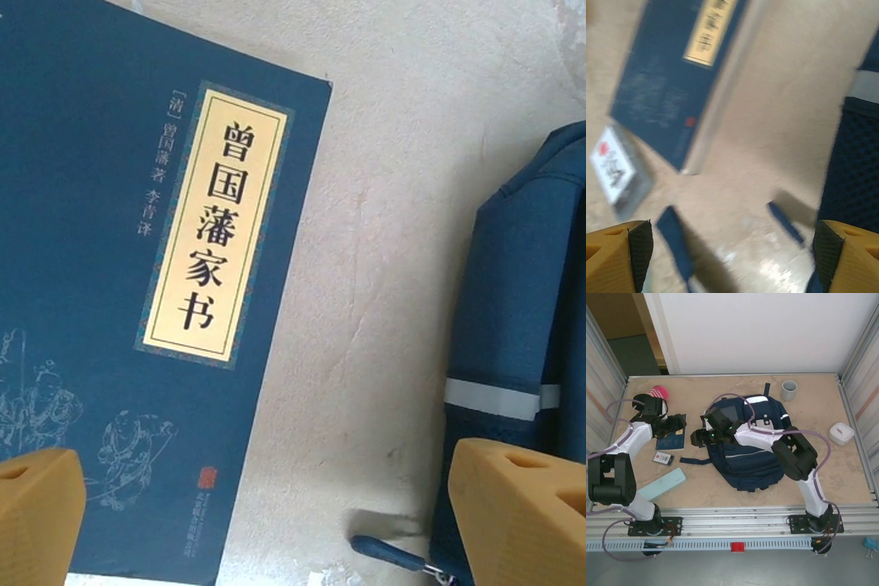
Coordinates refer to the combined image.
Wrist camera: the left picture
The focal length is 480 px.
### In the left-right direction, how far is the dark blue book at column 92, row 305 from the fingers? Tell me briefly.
Best guess: 5.7 cm to the left.

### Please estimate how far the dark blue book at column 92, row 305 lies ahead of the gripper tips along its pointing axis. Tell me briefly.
6.9 cm ahead.

